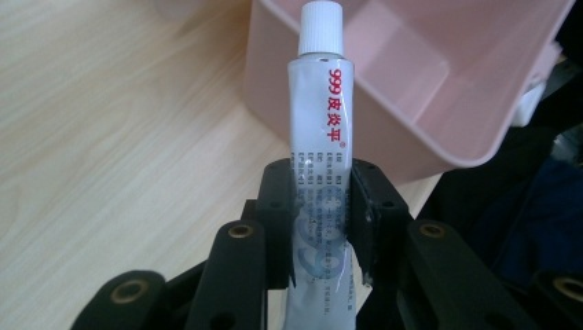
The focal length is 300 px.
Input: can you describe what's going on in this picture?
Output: a black two-fingered gripper is over a light wood-look surface, with a slim white tube between its jaws. a pink open container sits just behind it, and the right side of the view is mostly dark.
Input: Find the distance between the point at (226, 99) and the ointment tube seen at (319, 147). Give it in centimetres. Reply in plain English.
Output: In the real scene, the point at (226, 99) and the ointment tube seen at (319, 147) are separated by 18.5 cm, point to point.
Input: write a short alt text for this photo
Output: a white tube with red lettering between black gripper jaws, near a pink bin on a pale wooden surface.
Input: Tell me the distance between the camera and the pink box seen at (440, 76). Give it in centimetres. Reply in plain English.
Output: As far as I can tell, the pink box seen at (440, 76) is 32.9 cm from the camera.
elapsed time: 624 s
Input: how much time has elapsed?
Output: the elapsed time is 624 s.
Input: How much distance separates the camera from the ointment tube seen at (319, 147) in centimetres? Reply in plain English.
Output: As far as I can tell, the ointment tube seen at (319, 147) is 9.6 cm from the camera.
Input: Estimate how far from the lens the point at (413, 204) is. Give it in centimetres. Reply in plain English.
Output: The distance between the lens and the point at (413, 204) is 27.8 cm.
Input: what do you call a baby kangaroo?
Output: a joey
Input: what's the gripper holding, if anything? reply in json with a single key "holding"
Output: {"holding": "white tube with a white cap"}
